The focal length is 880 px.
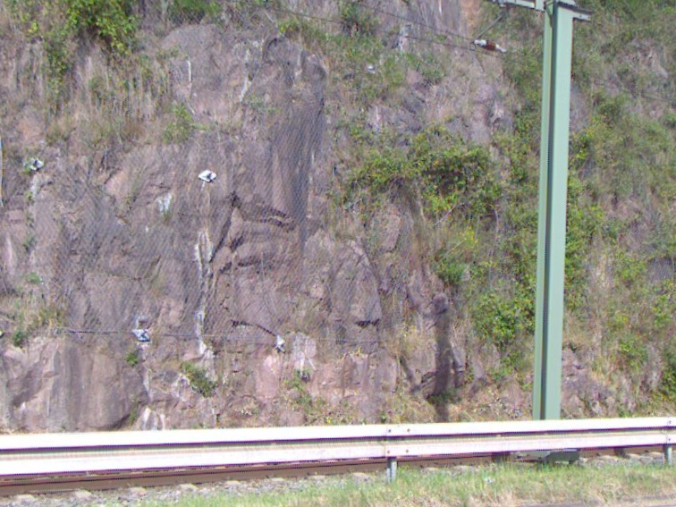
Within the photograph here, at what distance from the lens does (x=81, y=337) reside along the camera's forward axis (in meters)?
14.0

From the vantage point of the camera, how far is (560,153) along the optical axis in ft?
36.4

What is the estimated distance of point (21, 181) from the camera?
46.9ft

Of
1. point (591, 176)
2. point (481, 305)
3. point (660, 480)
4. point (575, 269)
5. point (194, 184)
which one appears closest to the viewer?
point (660, 480)

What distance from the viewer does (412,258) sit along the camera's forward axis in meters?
18.4

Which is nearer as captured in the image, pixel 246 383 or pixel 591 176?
pixel 246 383

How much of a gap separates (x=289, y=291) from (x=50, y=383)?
16.5 feet

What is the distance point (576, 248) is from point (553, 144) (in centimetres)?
1067

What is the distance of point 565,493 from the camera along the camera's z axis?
890 cm

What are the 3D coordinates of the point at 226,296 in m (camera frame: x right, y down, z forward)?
(-2.05, 0.76, 16.07)

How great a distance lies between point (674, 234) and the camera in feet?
81.9

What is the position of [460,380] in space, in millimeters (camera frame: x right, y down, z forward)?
(2598, 2621, 18881)

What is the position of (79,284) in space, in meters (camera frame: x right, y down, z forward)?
(-4.21, 0.48, 14.06)

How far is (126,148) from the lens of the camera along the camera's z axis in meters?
15.2

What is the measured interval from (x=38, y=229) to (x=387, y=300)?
703cm

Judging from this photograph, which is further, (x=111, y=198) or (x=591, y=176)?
(x=591, y=176)

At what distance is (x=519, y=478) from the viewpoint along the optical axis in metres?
8.78

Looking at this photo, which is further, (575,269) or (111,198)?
(575,269)

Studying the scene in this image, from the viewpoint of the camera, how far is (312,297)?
16.8m

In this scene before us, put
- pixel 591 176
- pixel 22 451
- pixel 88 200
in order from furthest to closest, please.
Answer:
pixel 591 176
pixel 88 200
pixel 22 451

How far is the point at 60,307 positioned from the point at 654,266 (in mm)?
16404

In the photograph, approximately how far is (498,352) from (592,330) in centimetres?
318

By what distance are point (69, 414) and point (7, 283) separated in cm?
1171
